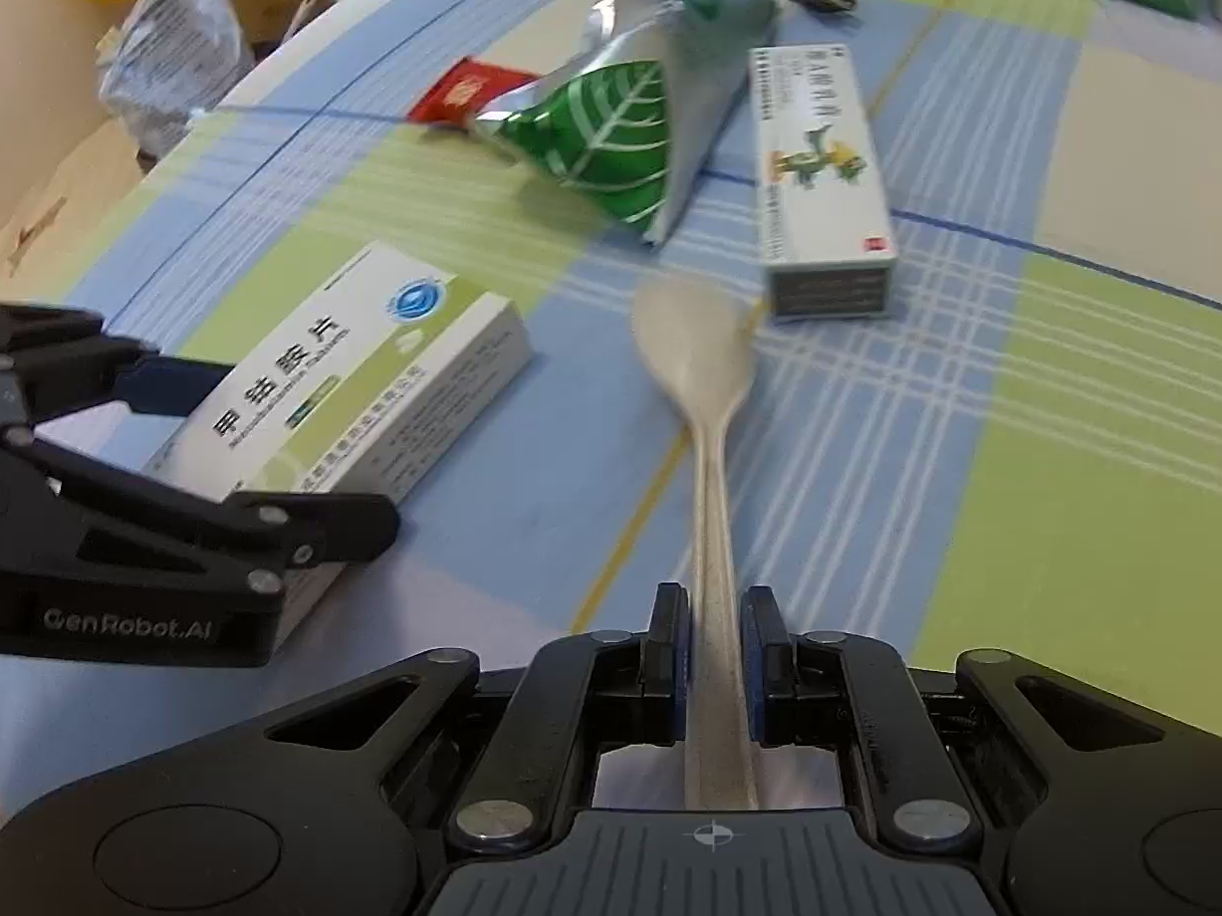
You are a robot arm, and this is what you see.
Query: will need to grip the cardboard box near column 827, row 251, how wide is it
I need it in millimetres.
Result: around 38 millimeters
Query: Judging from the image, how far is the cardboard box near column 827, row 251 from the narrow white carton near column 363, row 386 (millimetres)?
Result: around 136 millimeters
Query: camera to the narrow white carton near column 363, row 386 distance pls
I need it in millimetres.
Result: around 193 millimeters
